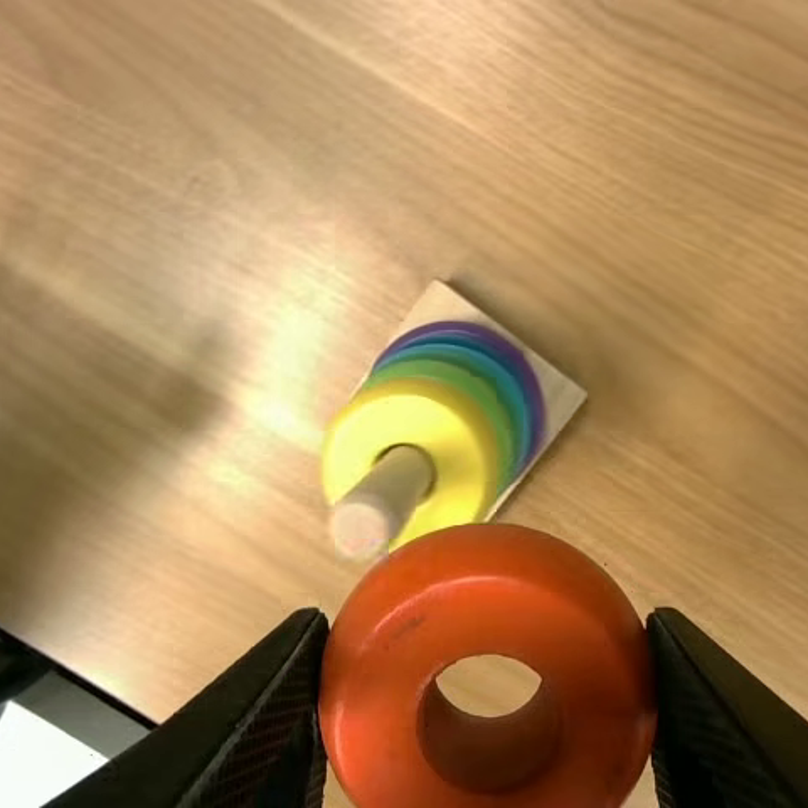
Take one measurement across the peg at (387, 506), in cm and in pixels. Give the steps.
Actual size ~ 1.3 cm
Edges: (360, 479), (405, 524)
Size in pixels = sqrt((405 - 360)**2 + (524 - 479)**2) = 64 px
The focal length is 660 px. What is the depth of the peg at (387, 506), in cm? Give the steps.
Distance from the camera = focal length * actual size / size in pixels = 660 * 1.3 / 64 = 13.4 cm
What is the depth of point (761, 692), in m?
0.066
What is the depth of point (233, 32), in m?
0.292
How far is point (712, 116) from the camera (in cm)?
28.3
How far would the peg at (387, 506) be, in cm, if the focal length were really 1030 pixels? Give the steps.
Distance from the camera = focal length * actual size / size in pixels = 1030 * 1.3 / 64 = 20.9 cm
